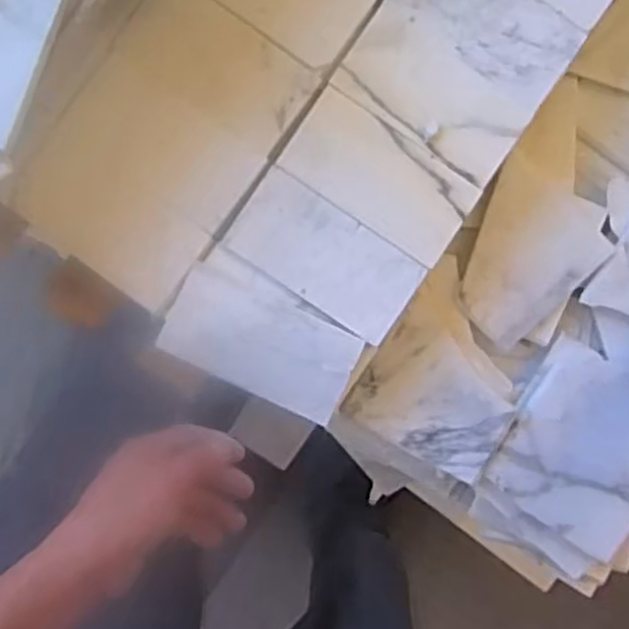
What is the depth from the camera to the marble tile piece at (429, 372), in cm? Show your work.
Edge pixels: (456, 258), (351, 423)
Real span across the view: about 17.7 cm
Span in the image = sqrt((456 - 351)^2 + (423 - 258)^2) = 196 px
Focal length: about 770 px
Depth = focal length * real span / span in the image = 770 * 17.7 / 196 = 69.5 cm
